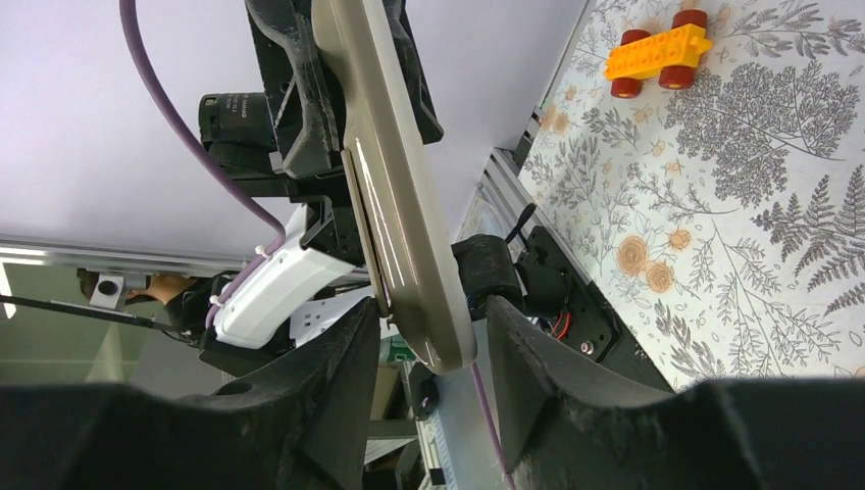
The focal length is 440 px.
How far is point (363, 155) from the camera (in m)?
0.139
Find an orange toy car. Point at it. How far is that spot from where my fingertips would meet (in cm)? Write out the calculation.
Where the fingertips would meet: at (434, 304), depth ≈ 14.9 cm
Orange toy car: at (662, 55), depth ≈ 38.9 cm
Ahead = object depth - fingertip depth = 38.9 - 14.9 = 24.0 cm
Right of the fingertips ≈ 20.1 cm
Down from the fingertips ≈ -19.1 cm
Distance = sqrt(ahead^2 + right^2 + down^2) = sqrt(24.0^2 + 20.1^2 + (-19.1)^2) = 36.7 cm
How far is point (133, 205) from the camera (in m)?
0.671
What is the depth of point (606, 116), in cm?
49.4
